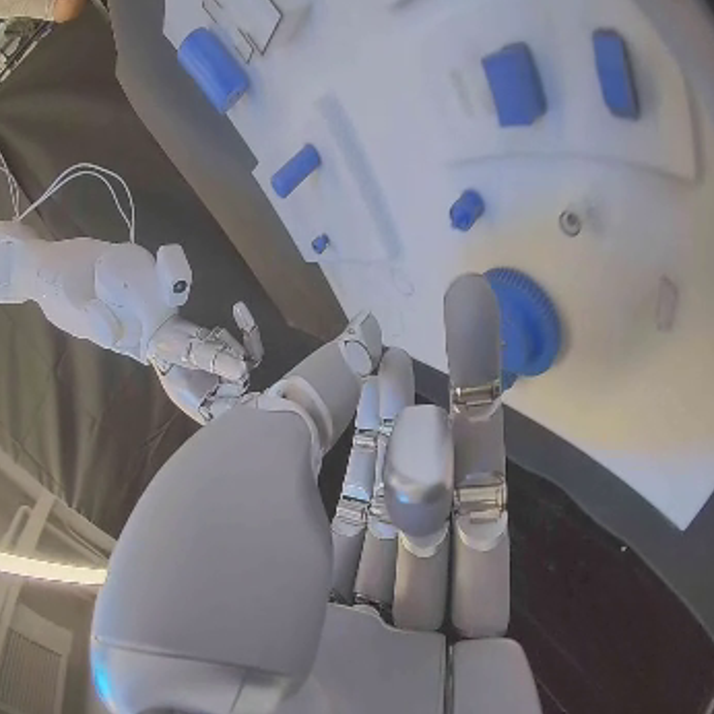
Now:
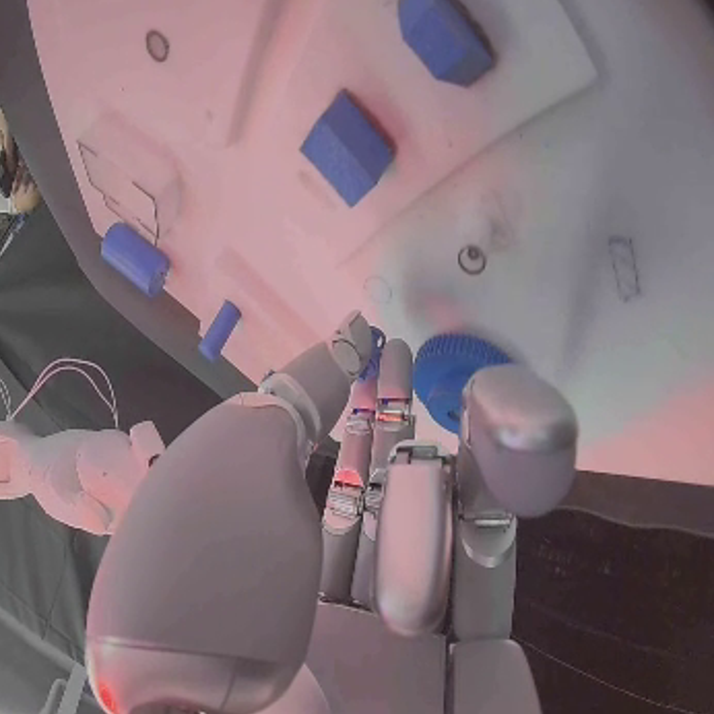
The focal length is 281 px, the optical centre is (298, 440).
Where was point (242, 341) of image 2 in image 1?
[305, 196]
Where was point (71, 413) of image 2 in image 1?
[74, 225]
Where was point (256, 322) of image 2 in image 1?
[335, 178]
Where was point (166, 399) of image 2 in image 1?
[179, 237]
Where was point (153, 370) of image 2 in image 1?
[171, 204]
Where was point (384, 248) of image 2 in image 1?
[498, 173]
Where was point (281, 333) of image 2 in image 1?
[357, 198]
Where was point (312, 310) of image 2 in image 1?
[399, 190]
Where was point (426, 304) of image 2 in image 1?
[511, 237]
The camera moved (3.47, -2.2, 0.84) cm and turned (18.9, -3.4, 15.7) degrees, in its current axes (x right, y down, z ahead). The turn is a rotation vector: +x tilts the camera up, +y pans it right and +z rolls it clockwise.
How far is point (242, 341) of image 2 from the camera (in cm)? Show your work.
In image 1: (305, 196)
Lens distortion: too large to triangulate
Depth by eye ≈ 24.8 cm
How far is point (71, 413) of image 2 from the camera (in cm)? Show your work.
In image 1: (74, 225)
Lens distortion: too large to triangulate
Depth by eye ≈ 95.3 cm
